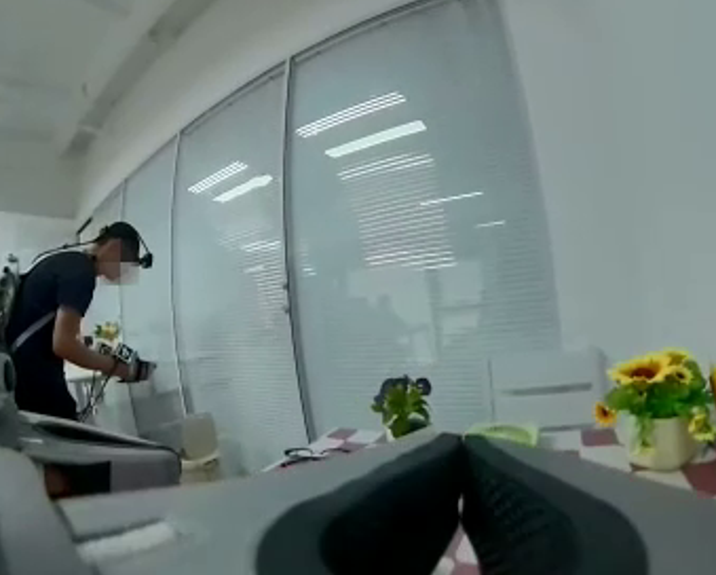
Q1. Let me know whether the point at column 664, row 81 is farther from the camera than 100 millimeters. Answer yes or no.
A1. yes

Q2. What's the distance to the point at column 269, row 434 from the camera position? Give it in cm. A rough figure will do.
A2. Somewhere near 157 centimeters.

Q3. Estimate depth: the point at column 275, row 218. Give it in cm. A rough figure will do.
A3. Somewhere near 152 centimeters.

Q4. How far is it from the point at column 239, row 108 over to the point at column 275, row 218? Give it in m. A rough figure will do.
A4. It's about 0.80 meters.

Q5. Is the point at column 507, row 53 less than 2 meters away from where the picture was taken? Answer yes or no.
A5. yes

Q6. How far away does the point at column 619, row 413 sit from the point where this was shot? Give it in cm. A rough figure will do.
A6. About 31 centimeters from the camera.

